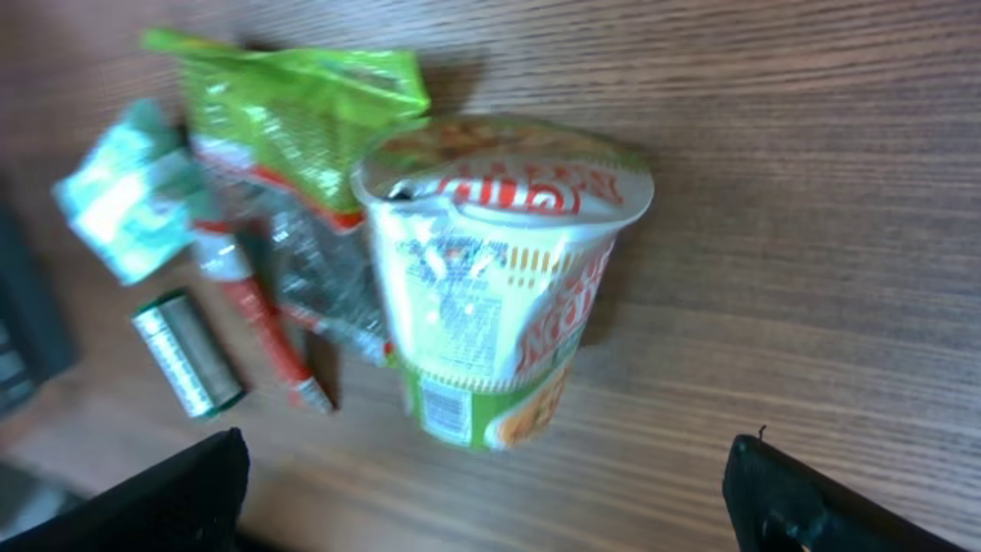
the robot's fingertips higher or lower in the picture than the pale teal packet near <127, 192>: lower
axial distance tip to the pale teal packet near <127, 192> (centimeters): 20.9
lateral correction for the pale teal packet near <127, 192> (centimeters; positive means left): 21.1
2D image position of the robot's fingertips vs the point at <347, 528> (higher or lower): higher
